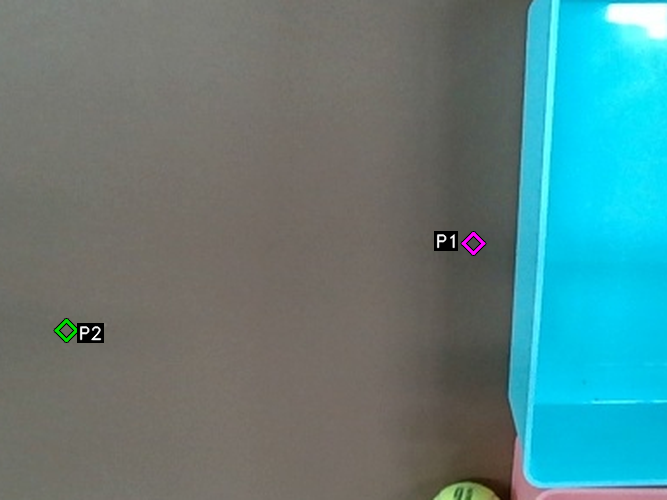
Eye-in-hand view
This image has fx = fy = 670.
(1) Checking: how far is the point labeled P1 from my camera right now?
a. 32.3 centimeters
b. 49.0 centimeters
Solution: b. 49.0 centimeters
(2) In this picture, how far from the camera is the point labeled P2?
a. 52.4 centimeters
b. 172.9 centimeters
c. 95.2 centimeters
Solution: a. 52.4 centimeters
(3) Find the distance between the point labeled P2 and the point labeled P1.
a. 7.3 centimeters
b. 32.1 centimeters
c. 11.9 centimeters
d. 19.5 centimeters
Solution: b. 32.1 centimeters
